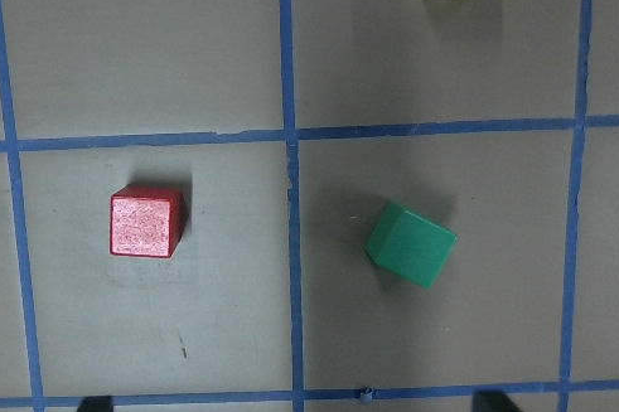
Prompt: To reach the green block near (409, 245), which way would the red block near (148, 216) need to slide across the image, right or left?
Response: Right.

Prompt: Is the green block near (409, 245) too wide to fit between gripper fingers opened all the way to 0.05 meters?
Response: Yes.

